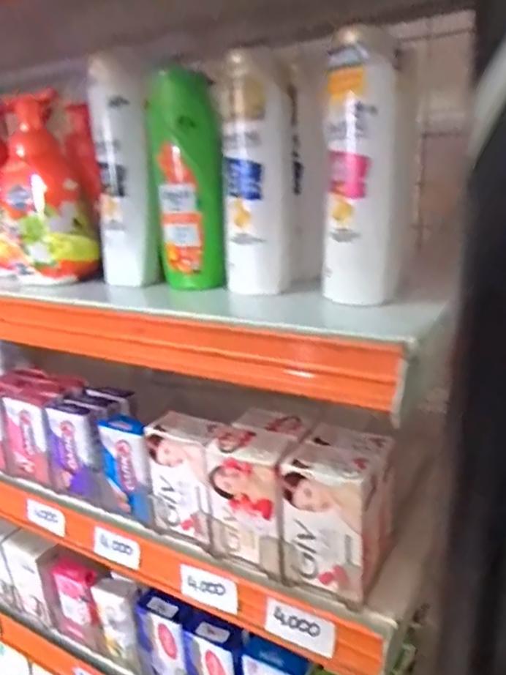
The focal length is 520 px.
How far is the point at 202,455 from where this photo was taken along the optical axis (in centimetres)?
39.3

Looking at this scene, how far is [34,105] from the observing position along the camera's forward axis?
1.532 feet

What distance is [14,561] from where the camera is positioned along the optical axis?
0.620 metres

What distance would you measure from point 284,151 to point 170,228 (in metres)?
0.107

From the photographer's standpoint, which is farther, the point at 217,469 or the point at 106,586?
the point at 106,586

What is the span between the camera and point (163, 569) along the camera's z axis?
44.4 centimetres

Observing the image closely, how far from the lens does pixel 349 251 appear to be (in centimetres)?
34.9

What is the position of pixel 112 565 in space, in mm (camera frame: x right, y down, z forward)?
(-128, 207, 476)

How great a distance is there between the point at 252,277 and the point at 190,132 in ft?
0.398

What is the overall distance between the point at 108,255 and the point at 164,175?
95 millimetres

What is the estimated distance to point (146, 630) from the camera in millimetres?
526

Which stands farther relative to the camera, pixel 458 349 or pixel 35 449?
pixel 35 449

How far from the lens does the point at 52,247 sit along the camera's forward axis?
465 mm

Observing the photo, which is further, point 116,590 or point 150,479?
point 116,590

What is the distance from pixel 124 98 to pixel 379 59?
7.99 inches

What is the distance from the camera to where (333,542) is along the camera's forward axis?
0.348 metres

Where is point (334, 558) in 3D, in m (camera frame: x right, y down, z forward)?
(0.055, 0.148, 0.352)

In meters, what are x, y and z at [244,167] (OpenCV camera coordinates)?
(-0.006, -0.124, 0.382)

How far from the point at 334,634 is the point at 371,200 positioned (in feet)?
0.959

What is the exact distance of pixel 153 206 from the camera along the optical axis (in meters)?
0.437

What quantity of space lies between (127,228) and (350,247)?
0.692 feet

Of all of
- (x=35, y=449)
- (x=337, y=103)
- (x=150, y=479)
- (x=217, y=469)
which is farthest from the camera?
(x=35, y=449)

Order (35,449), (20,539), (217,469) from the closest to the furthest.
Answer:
(217,469) → (35,449) → (20,539)
